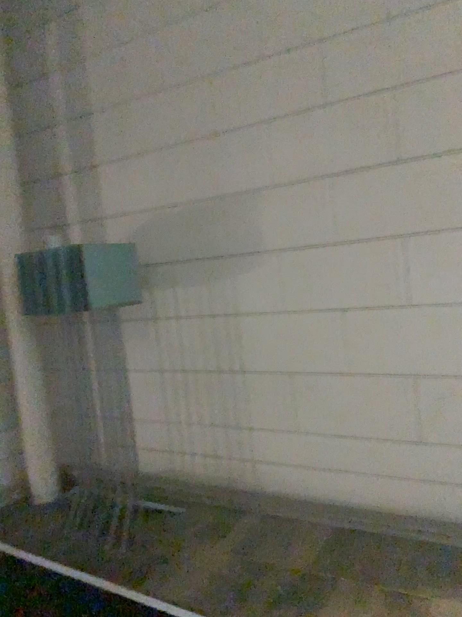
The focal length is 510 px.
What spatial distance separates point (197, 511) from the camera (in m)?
3.34

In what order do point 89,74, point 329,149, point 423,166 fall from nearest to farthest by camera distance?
point 423,166, point 329,149, point 89,74

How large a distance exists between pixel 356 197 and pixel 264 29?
120 cm

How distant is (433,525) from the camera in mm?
2830

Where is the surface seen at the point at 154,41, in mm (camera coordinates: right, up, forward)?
(-525, 1799, 3539)

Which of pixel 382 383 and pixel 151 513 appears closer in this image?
pixel 382 383

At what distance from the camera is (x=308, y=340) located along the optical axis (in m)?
3.23

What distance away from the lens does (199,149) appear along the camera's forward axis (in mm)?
3461

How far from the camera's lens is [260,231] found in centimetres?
331

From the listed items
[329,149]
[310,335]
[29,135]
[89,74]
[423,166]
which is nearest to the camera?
[423,166]

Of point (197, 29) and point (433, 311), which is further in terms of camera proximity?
point (197, 29)

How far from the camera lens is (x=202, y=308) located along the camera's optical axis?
3.60 meters

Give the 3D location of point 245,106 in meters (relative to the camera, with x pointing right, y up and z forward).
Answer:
(0.10, 1.24, 3.26)

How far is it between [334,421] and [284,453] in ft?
1.43

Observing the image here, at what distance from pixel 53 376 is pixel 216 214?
6.38ft

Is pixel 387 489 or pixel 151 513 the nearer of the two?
pixel 387 489

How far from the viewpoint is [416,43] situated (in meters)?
2.72

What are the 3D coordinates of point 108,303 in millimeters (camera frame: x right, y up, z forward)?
(-763, -12, 3211)

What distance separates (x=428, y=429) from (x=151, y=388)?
1.99 m

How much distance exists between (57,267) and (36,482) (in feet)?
5.66

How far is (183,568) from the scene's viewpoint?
2707 millimetres

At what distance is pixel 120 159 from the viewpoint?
3.81 meters

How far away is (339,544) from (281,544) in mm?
315
